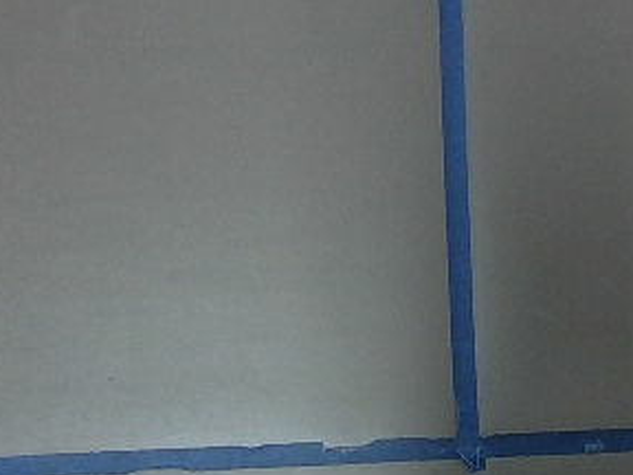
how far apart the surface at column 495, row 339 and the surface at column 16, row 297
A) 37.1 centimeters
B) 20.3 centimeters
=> B
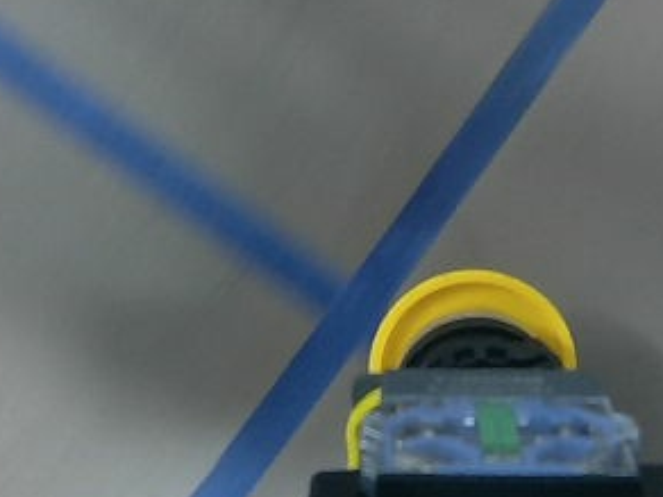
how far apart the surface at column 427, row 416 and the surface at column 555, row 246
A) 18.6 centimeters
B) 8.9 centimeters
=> B
